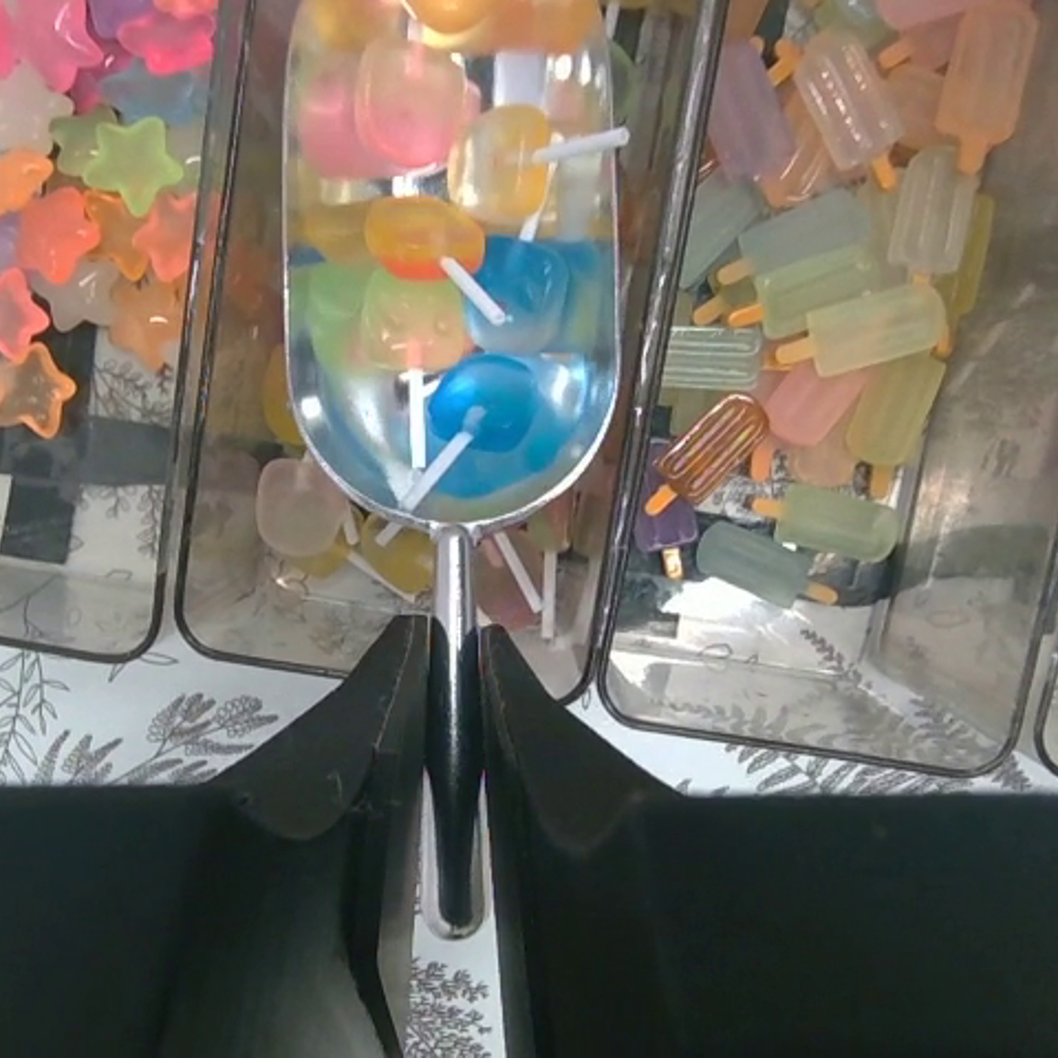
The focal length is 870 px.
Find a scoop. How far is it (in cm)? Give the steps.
Pixel: (457, 441)
Edge pixels: (440, 931), (456, 54)
Size in pixels = √((456 − 440)² + (931 − 54)²) = 877 px
Physical size ≈ 13.5 cm
Distance = focal length × physical size / size in pixels = 870 × 13.5 / 877 = 13.4 cm
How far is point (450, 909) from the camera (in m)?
0.120
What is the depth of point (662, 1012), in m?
0.033
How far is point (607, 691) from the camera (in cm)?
15.9
